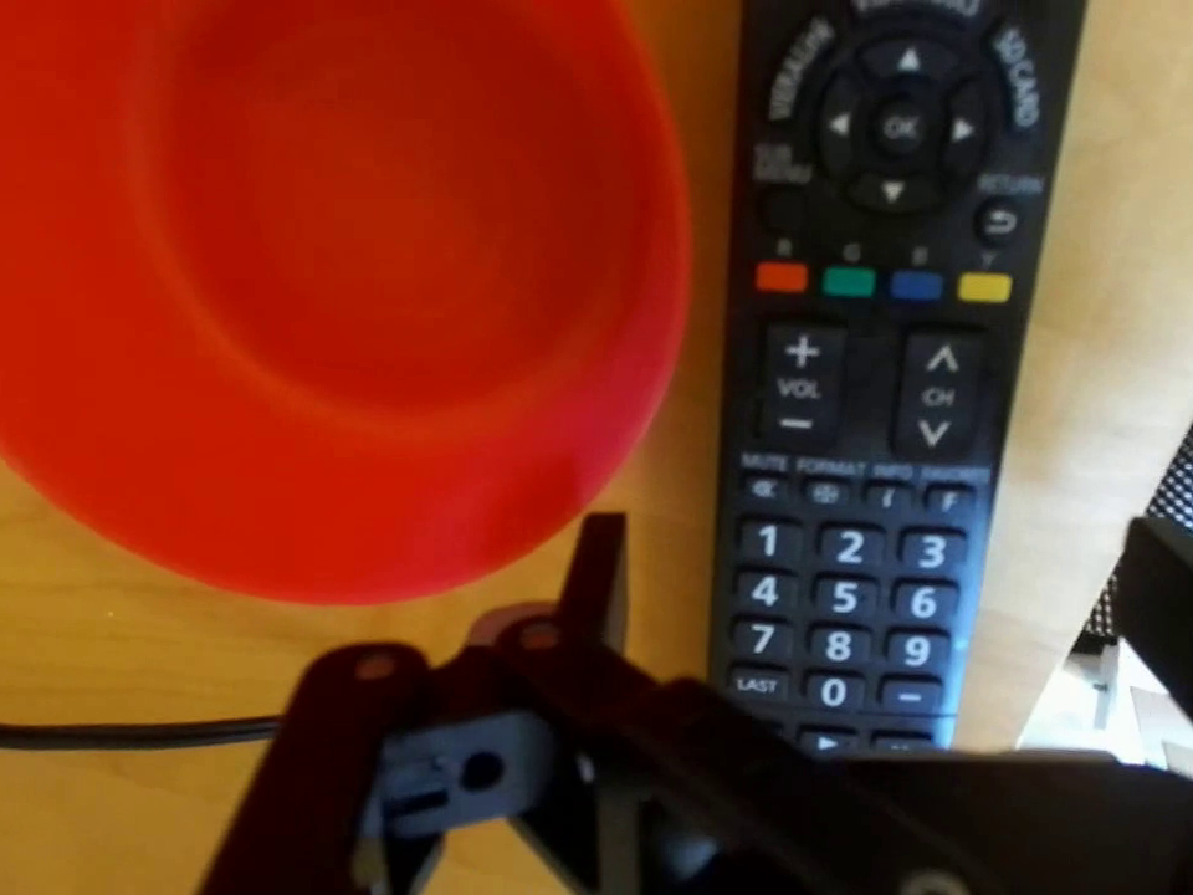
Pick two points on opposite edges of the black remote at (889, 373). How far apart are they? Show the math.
Actual span: about 4.8 cm
Edge pixels: (724, 364), (1016, 380)
Span in the image = sqrt((1016 - 724)^2 + (380 - 364)^2) = 292 px
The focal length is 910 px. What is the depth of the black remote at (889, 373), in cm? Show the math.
Distance = focal length * actual span / span in the image = 910 * 4.8 / 292 = 15.0 cm
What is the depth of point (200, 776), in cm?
22.7
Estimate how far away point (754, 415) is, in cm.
15.5
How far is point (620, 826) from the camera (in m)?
0.10
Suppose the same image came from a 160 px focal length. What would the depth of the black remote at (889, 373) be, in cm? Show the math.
Distance = focal length * actual span / span in the image = 160 * 4.8 / 292 = 2.6 cm
